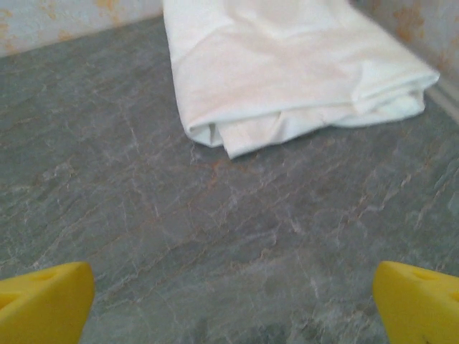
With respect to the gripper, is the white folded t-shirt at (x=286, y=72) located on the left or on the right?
right
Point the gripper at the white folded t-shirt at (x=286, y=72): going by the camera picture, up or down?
up
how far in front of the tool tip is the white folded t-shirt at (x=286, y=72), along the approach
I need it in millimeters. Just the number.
195
